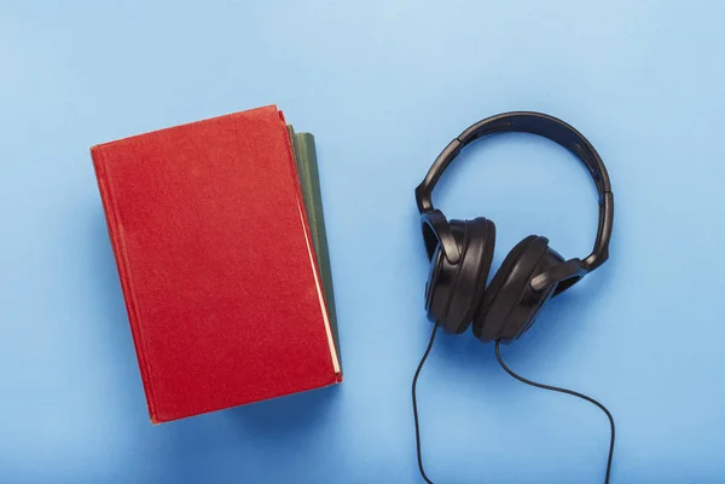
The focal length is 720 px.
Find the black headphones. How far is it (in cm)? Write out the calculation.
Position in the image: (479, 241)
Endpoints: (457, 333), (561, 122)
Size in pixels = √((561 - 457)² + (333 - 122)²) = 235 px
Real size ≈ 17.7 cm
Distance from the camera = focal length · real size / size in pixels = 720 · 17.7 / 235 = 54.2 cm
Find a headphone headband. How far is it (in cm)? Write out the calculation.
Position in the image: (551, 133)
Endpoints: (454, 138), (612, 211)
Size in pixels = √((612 - 454)² + (211 - 138)²) = 174 px
Real size ≈ 13.9 cm
Distance from the camera = focal length · real size / size in pixels = 720 · 13.9 / 174 = 57.5 cm
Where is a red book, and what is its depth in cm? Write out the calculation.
Position in the image: (216, 264)
Endpoints: (185, 126), (248, 402)
Size in pixels = √((248 - 185)² + (402 - 126)²) = 283 px
Real size ≈ 21.2 cm
Distance from the camera = focal length · real size / size in pixels = 720 · 21.2 / 283 = 53.9 cm
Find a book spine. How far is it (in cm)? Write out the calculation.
Position in the image: (122, 272)
Endpoints: (96, 147), (156, 422)
Size in pixels = √((156 - 96)² + (422 - 147)²) = 281 px
Real size ≈ 21.0 cm
Distance from the camera = focal length · real size / size in pixels = 720 · 21.0 / 281 = 53.8 cm
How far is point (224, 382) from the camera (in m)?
0.547
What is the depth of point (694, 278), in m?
0.619
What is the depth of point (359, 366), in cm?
63.8
